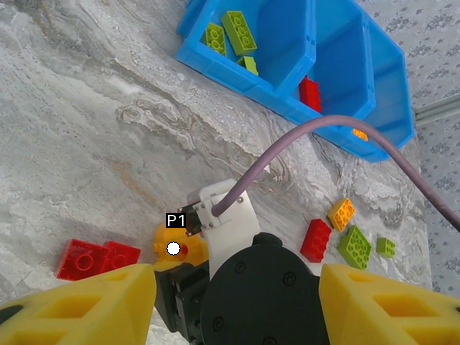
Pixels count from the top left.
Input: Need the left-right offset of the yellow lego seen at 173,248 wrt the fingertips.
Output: Left: 0.066 metres.
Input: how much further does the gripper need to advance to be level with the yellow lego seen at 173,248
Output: 0.161 metres.
